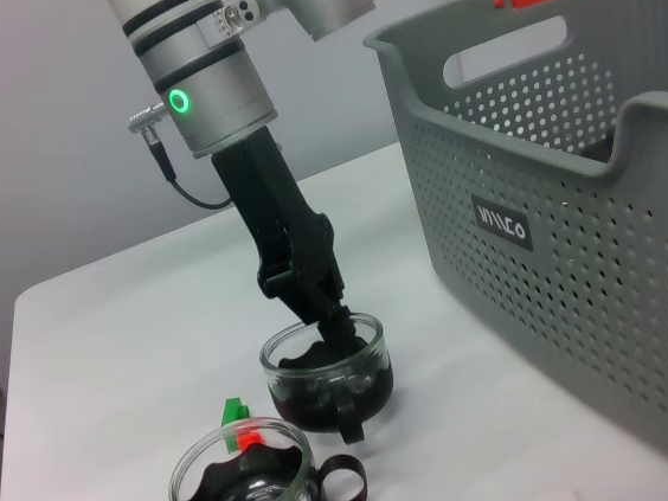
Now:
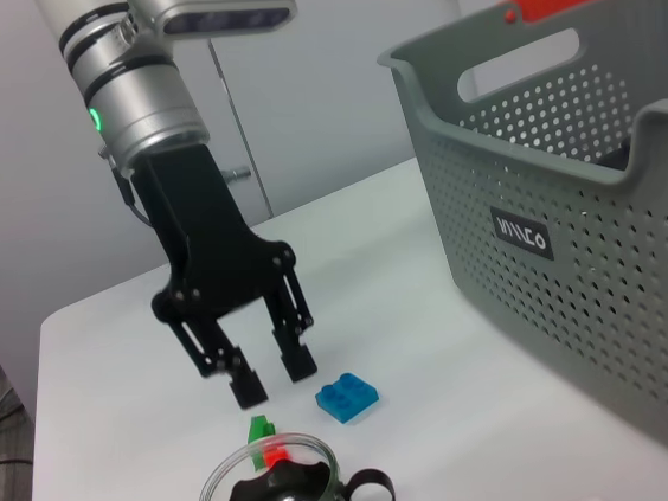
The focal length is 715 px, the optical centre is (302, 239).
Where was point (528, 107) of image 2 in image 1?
[513, 94]
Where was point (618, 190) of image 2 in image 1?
[600, 182]
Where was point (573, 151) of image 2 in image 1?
[556, 140]
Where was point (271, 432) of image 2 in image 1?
[245, 415]
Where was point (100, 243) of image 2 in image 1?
[77, 219]
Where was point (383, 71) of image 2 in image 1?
[367, 52]
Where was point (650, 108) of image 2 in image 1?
[636, 100]
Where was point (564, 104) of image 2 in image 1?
[549, 93]
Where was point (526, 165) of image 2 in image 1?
[509, 154]
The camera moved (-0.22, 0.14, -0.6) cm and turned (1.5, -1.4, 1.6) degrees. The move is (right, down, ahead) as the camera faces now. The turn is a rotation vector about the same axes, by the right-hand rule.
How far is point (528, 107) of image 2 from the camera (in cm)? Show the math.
Match in image 1: (513, 94)
Lens distortion: small
Without the rotation = (513, 94) rotated by (-1.5, 1.4, -1.6) degrees = (527, 106)
Parallax in x = 527 - 528 = -1 px, too small to triangulate
Depth ≈ 59.1 cm
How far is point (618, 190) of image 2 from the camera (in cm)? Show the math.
Match in image 1: (600, 182)
Lens distortion: small
Without the rotation = (600, 182) rotated by (-1.5, 1.4, -1.6) degrees = (619, 192)
Parallax in y = 192 - 190 = 2 px, too small to triangulate
Depth ≈ 31.5 cm
